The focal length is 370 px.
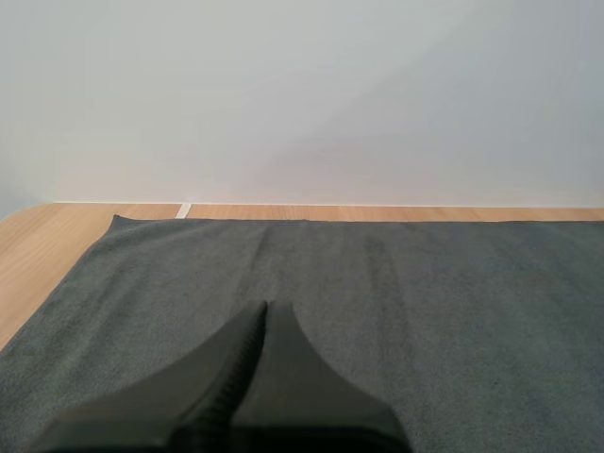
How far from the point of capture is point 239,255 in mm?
389

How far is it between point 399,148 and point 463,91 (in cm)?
9.6

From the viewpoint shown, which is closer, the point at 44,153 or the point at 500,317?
the point at 500,317

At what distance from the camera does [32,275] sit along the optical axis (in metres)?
0.355

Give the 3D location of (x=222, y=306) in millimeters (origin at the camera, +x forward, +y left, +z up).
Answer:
(320, 75, -72)

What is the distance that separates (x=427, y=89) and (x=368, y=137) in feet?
0.280

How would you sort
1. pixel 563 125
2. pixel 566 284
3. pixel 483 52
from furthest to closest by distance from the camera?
1. pixel 563 125
2. pixel 483 52
3. pixel 566 284

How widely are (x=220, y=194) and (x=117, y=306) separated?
0.688 ft

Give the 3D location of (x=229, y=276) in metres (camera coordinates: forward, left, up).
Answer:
(0.354, 0.076, -0.051)

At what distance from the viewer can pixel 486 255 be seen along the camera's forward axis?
0.401 meters

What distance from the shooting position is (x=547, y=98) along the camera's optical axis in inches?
16.74

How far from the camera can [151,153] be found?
453 millimetres

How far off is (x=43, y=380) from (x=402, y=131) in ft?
1.370

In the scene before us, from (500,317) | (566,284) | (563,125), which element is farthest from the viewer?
(563,125)

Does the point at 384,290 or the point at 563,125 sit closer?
the point at 384,290

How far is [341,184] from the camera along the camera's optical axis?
481 millimetres

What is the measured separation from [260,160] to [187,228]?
123 mm

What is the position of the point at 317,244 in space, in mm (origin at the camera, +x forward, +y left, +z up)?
(404, -10, -23)

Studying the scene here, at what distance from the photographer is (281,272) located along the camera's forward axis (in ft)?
1.169

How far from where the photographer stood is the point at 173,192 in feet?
1.585

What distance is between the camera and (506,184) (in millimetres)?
484

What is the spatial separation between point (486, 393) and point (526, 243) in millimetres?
230

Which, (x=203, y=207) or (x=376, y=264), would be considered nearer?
(x=376, y=264)
